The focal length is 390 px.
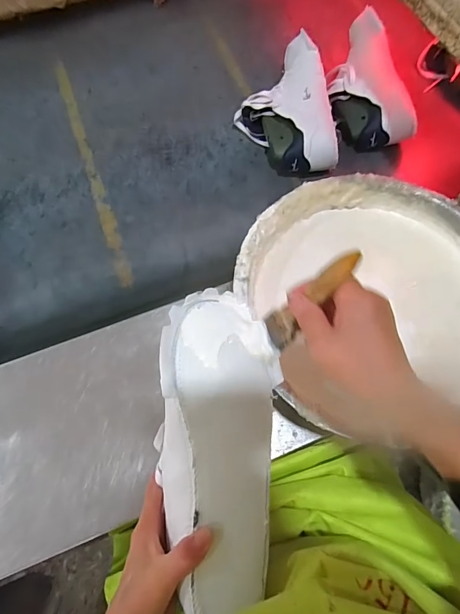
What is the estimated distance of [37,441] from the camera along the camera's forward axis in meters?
0.474

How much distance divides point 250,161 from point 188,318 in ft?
1.394

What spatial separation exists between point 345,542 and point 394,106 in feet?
2.072

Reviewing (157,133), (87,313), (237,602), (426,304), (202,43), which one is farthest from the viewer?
(202,43)

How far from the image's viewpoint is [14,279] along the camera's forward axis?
59.3cm

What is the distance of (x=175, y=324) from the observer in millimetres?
359

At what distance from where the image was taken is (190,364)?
1.145 feet

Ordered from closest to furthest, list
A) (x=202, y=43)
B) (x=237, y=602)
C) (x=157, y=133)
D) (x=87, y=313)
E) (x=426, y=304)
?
1. (x=237, y=602)
2. (x=426, y=304)
3. (x=87, y=313)
4. (x=157, y=133)
5. (x=202, y=43)

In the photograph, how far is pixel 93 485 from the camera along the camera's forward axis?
1.483ft

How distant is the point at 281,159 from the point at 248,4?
1.601 feet

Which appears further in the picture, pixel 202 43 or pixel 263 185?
pixel 202 43

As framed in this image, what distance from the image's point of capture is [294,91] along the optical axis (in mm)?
637

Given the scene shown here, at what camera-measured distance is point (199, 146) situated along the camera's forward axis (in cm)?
69.7

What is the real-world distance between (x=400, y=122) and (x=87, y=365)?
614mm

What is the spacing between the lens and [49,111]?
72.9 cm

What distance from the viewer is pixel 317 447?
464 millimetres

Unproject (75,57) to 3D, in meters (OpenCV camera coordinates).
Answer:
(-0.310, -0.500, 0.777)

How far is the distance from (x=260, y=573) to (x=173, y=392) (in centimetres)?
16.9

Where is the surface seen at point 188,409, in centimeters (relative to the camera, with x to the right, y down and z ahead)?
(-3.6, 9.0, 33.9)

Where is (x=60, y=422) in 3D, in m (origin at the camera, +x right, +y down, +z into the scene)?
(-0.209, 0.142, 0.478)

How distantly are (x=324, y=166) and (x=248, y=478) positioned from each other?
19.65 inches

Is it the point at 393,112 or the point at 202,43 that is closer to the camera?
the point at 393,112

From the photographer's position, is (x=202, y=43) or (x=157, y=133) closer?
(x=157, y=133)
